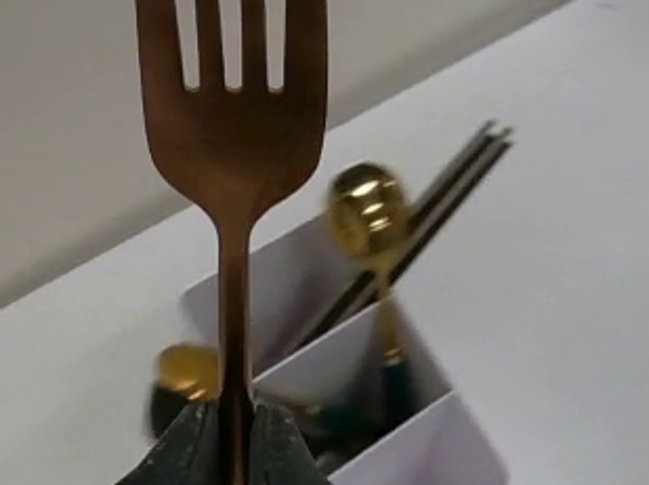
**please estimate depth for the spot at pixel (385, 131)
[centimetres] Return JSON.**
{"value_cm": 63.9}

**What depth would a depth sensor at the camera report for the spot at pixel (479, 483) (centimetres)? Return JSON.**
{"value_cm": 41.4}

**Of the spot at pixel (408, 32) and the spot at pixel (135, 129), which is a longer way from the camera? Return JSON.**
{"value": "spot at pixel (408, 32)"}

